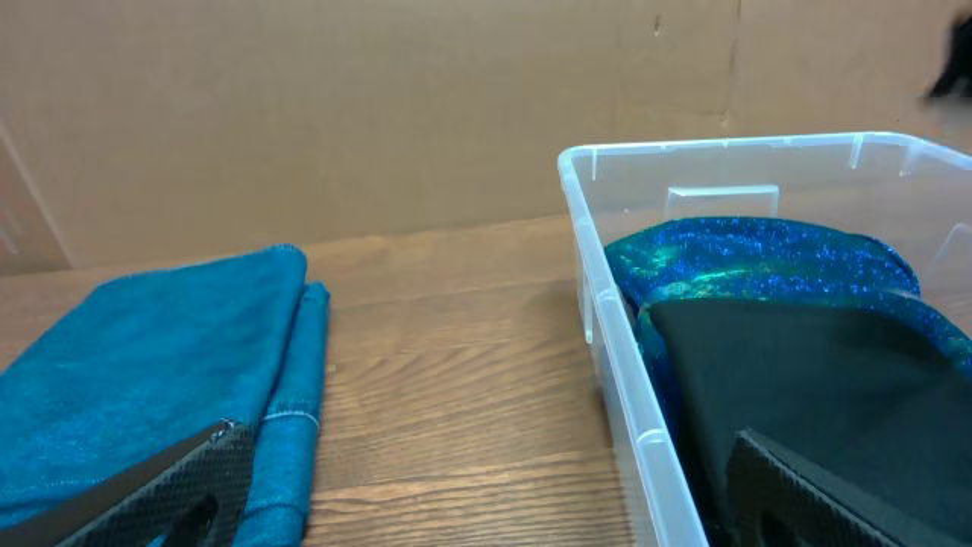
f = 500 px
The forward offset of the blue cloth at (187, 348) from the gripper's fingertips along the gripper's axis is 21.5 centimeters.
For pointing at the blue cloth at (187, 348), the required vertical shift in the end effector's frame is down.
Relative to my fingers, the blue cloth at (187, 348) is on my left.
